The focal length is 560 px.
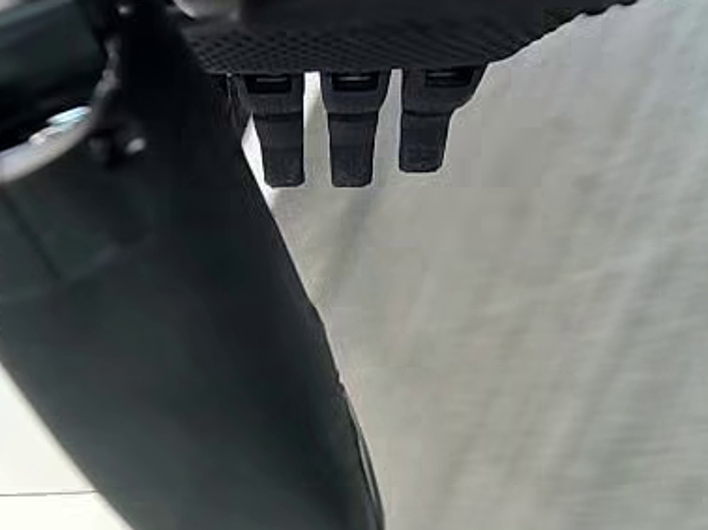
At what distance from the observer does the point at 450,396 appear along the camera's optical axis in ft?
2.69

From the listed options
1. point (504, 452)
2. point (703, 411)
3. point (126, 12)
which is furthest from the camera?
point (504, 452)

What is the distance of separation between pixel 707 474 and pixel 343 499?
0.63 meters

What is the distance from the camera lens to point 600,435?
0.66 meters

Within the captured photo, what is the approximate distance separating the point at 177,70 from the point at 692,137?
0.71 meters

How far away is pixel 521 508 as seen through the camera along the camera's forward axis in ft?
2.35

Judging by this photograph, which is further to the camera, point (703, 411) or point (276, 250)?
point (703, 411)

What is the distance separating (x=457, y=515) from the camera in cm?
78.0

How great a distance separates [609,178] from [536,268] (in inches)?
5.53

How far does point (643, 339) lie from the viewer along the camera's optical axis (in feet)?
2.12

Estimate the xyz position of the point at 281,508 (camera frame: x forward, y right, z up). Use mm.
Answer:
(71, -9, -29)

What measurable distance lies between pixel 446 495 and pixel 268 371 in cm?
80.1

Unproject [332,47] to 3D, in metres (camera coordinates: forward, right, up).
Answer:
(0.087, -0.004, 0.035)

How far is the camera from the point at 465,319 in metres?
0.82

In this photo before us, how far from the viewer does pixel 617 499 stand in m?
0.64

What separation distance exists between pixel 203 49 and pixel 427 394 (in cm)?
80.7

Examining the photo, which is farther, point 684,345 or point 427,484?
point 427,484

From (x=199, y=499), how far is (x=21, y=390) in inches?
0.90

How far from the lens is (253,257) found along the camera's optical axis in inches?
2.36

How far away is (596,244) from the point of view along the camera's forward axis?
2.299 feet

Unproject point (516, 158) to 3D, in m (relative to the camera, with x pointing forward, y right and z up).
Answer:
(0.804, 0.224, 0.152)

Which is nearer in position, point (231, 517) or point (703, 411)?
point (231, 517)

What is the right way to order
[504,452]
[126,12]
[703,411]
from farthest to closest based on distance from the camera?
[504,452] → [703,411] → [126,12]
